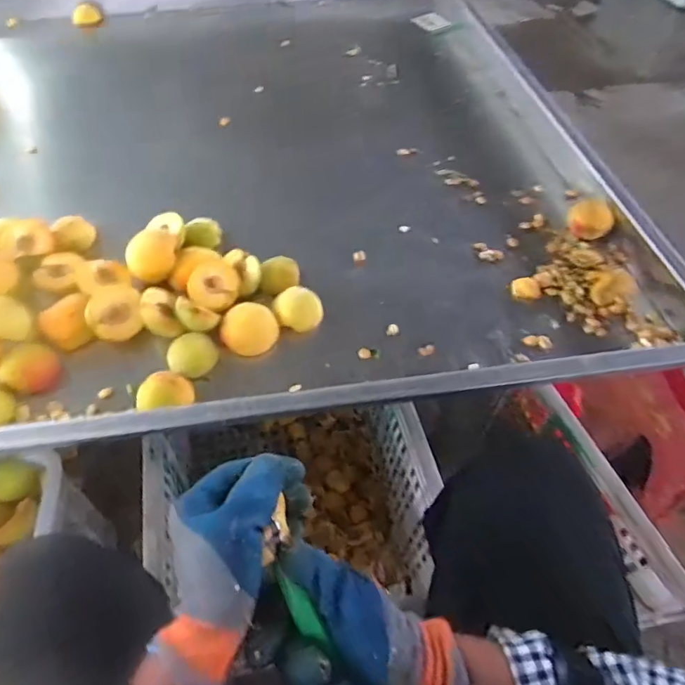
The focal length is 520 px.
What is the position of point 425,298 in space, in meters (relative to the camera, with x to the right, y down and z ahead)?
(0.098, -0.056, 0.629)

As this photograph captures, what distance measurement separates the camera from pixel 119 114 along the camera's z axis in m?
1.230

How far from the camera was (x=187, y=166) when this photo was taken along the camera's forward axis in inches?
51.39

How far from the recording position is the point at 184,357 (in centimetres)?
55.3

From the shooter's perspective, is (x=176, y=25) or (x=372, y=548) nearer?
(x=372, y=548)

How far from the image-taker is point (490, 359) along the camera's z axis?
1.942 feet

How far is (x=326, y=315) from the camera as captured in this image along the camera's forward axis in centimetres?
63.8

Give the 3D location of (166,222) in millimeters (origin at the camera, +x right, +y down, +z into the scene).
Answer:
(-224, -154, 629)

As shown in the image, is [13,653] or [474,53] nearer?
[13,653]

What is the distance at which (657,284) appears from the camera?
658 mm

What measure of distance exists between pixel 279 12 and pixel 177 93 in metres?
0.312

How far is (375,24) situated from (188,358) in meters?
1.060

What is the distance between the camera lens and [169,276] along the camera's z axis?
0.619 metres

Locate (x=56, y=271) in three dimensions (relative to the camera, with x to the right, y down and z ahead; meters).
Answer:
(-0.340, -0.085, 0.581)

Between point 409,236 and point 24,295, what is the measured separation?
49.9cm

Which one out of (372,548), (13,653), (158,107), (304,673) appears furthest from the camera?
(158,107)

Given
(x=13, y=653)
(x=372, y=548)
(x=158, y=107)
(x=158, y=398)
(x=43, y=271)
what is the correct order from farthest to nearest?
(x=158, y=107) > (x=372, y=548) > (x=43, y=271) > (x=158, y=398) > (x=13, y=653)

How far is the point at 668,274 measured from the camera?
637mm

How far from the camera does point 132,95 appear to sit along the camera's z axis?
1198 mm

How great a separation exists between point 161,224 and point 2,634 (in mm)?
447

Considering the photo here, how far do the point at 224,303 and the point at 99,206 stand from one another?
3.227 ft

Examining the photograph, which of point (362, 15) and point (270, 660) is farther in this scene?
point (362, 15)

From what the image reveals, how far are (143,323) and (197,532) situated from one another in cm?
29.8
